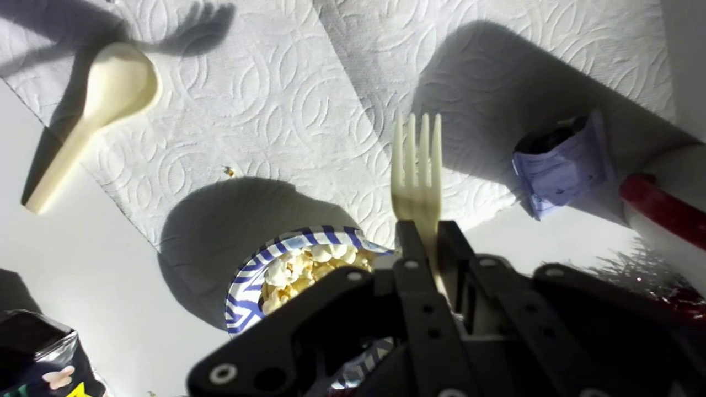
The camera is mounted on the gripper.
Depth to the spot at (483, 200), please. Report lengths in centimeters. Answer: 29.0 cm
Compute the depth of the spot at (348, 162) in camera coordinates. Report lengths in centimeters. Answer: 27.1 cm
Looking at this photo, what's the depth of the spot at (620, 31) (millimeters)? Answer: 241 mm
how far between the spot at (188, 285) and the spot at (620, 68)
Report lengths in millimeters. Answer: 334 mm
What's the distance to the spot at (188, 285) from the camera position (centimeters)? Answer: 31.3 cm
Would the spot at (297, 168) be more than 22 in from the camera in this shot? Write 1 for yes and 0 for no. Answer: 0
